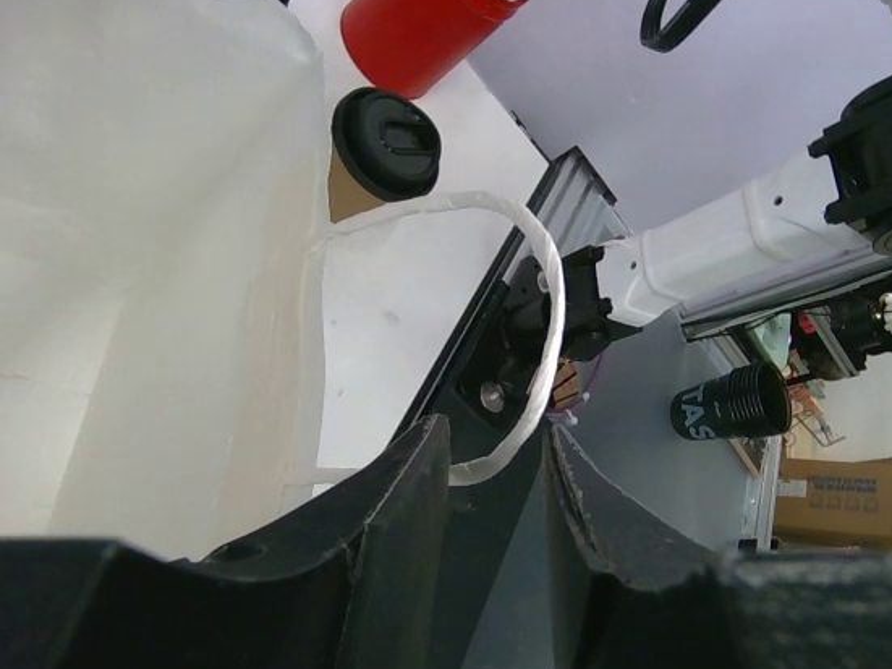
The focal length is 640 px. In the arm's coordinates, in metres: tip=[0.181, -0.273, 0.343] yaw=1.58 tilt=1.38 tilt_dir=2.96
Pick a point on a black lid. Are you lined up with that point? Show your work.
Black lid: pixel (386, 140)
Where the gripper would land, going straight down: (118, 550)
Offset right in the picture: about 0.079 m
Offset up in the picture: about 0.284 m
Picture right, in the arm's axes = (cos(yaw), sin(yaw)) = (cos(1.58), sin(1.58)) = (-0.009, 1.000)
Picture up, in the arm's axes = (-sin(yaw), cos(yaw)) = (-1.000, -0.009)
Move = offset right * picture right + offset up * picture up = 0.079 * (-0.009, 1.000) + 0.284 * (-1.000, -0.009) = (-0.285, 0.076) m
New position = tip + move = (0.181, -0.273) + (-0.285, 0.076) = (-0.104, -0.197) m
Distance to move = sqrt((-0.285)^2 + 0.076^2) = 0.295 m
Lined up (within 0.02 m)? 0.295 >= 0.02, so no
